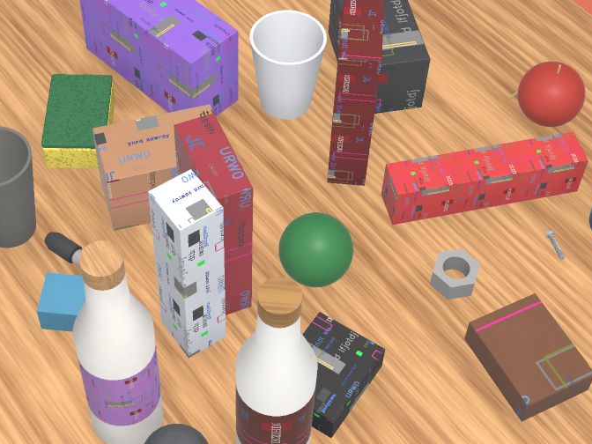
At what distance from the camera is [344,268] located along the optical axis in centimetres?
103.8

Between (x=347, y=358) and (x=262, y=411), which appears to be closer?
(x=262, y=411)

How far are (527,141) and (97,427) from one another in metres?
0.479

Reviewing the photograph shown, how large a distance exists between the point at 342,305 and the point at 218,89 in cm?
25.6

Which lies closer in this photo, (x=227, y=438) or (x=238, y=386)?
(x=238, y=386)

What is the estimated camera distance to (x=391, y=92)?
1.176 metres

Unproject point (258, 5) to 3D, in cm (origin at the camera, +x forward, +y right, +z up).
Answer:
(128.5, -4.1, 23.5)

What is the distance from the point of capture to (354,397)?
98.5 centimetres

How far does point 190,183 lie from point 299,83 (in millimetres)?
277

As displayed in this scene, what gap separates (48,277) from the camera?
1.032 meters

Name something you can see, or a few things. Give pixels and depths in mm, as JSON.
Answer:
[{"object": "plug", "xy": [63, 247], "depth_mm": 1065}, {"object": "box", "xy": [339, 370], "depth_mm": 985}, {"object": "ball", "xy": [315, 249], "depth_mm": 1021}]

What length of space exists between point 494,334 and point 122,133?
0.376 metres

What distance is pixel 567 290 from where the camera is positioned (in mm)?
1079

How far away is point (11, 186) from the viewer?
3.293ft

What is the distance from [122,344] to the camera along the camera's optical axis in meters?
0.850

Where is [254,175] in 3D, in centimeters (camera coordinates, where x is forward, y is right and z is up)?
(114.4, -4.1, 4.5)

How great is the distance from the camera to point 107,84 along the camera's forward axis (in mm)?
1159
